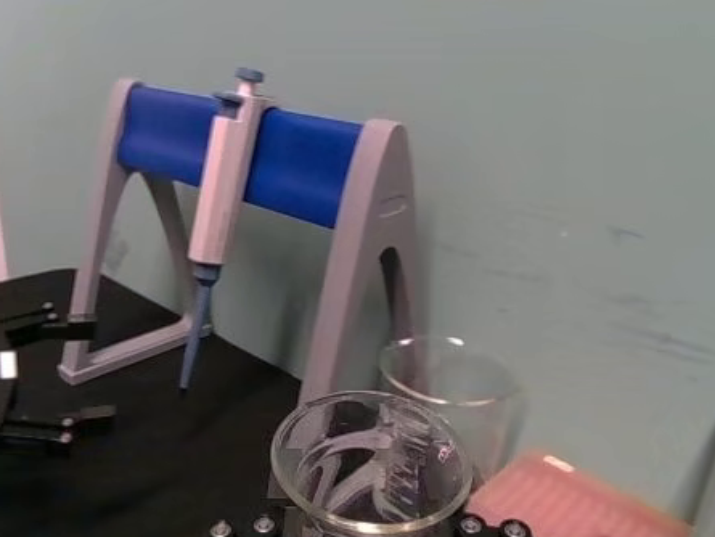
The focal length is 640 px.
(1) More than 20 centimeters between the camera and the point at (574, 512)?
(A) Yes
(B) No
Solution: (A) Yes
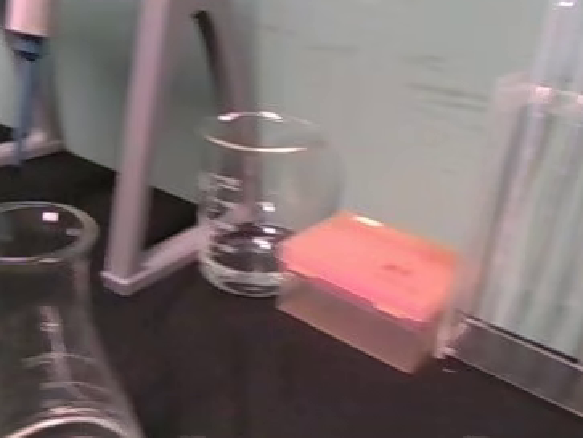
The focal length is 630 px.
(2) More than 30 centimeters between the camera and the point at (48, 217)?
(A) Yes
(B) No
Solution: (B) No
